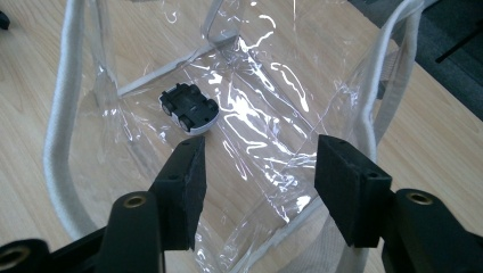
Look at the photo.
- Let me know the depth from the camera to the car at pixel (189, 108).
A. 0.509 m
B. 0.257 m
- B. 0.257 m
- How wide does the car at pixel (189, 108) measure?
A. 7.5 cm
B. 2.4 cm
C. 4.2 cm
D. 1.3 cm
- C. 4.2 cm
